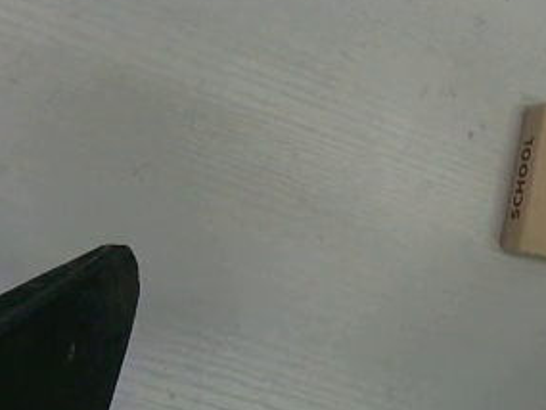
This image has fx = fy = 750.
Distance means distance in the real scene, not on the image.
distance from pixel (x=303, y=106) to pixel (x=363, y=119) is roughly 2.3 centimetres
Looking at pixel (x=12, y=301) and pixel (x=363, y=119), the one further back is pixel (x=363, y=119).
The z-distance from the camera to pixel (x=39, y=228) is 25.0 centimetres.
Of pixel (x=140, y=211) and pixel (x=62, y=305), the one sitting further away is pixel (x=140, y=211).
